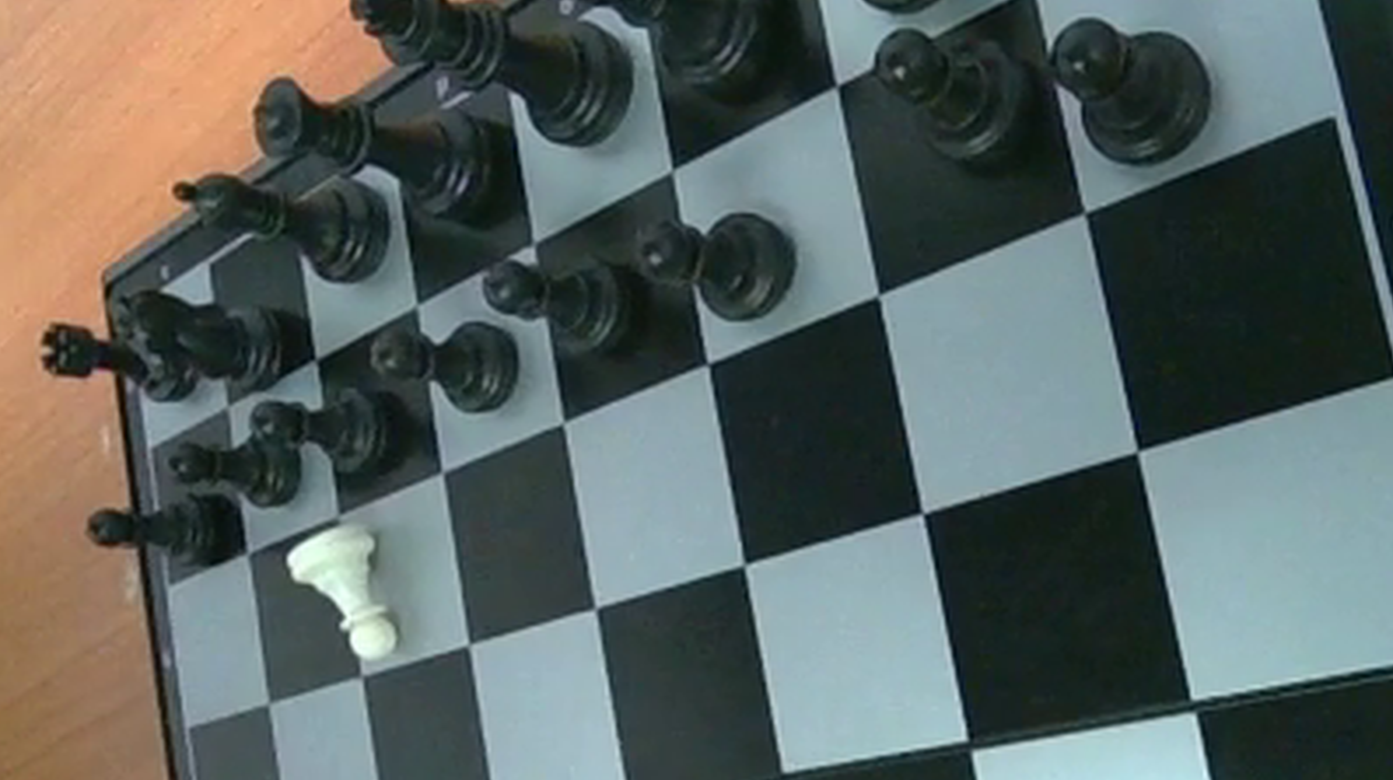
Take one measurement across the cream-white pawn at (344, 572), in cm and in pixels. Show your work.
True size ≈ 2.4 cm
Edge pixels: (315, 535), (398, 639)
Size in pixels = sqrt((398 - 315)^2 + (639 - 535)^2) = 133 px
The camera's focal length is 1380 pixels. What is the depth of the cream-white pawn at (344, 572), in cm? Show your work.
Distance from the camera = focal length * true size / size in pixels = 1380 * 2.4 / 133 = 24.9 cm
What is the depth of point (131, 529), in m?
0.28
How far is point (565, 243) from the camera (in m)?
0.23
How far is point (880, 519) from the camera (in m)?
0.19
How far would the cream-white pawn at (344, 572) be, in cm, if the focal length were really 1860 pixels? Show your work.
Distance from the camera = focal length * true size / size in pixels = 1860 * 2.4 / 133 = 33.6 cm
